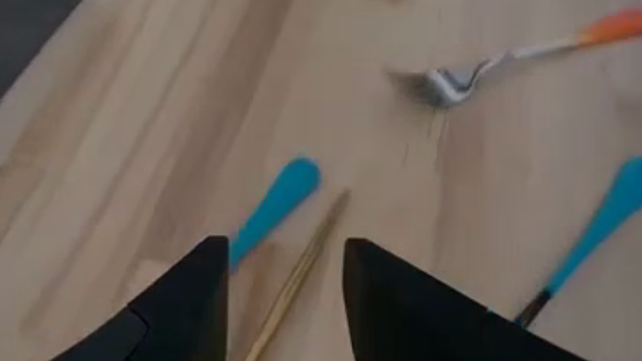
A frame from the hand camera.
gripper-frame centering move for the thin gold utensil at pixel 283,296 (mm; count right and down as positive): 9, 91
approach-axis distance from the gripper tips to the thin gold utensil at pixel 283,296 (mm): 135
